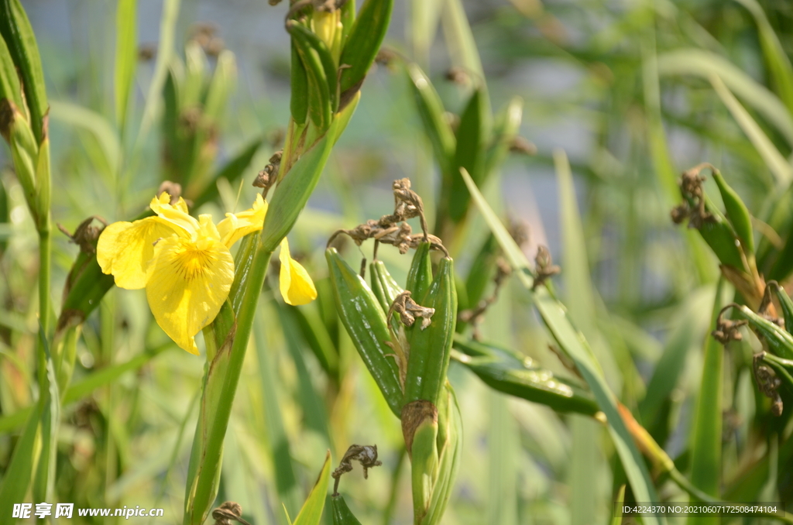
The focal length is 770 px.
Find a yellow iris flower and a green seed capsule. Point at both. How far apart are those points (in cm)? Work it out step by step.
Yellow iris flower: pixel (189, 264), depth ≈ 22.9 cm
Green seed capsule: pixel (365, 327), depth ≈ 23.6 cm
Offset in the image plane ≈ 5.6 cm
Depth offset = 23.6 − 22.9 = 0.7 cm
Straight-line distance = √(offset in the image plane² + depth offset²) = √(5.6² + 0.7²) = 5.6 cm
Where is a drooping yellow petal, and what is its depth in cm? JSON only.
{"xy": [189, 283], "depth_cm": 22.6}
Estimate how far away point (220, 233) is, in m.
0.23
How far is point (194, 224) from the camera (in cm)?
23.5
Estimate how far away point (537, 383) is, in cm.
29.2
